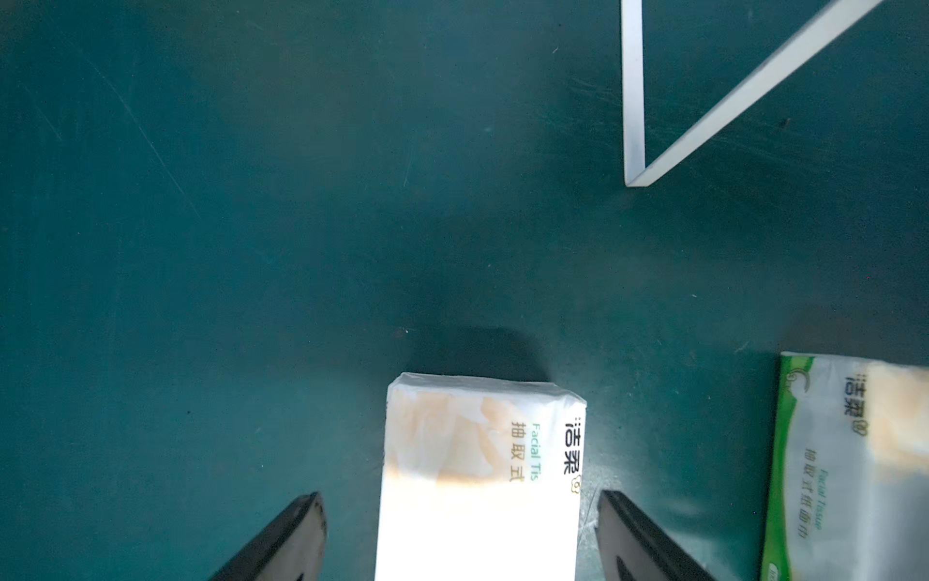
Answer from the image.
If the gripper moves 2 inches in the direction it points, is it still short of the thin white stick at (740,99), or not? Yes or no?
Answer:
Yes
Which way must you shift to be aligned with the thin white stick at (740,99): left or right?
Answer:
right
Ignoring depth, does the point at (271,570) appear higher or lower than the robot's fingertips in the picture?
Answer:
Lower
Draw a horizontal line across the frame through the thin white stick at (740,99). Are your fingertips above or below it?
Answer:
Below
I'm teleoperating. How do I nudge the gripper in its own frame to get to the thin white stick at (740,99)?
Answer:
3.8 inches to the right; 3.8 inches up; 2.7 inches forward
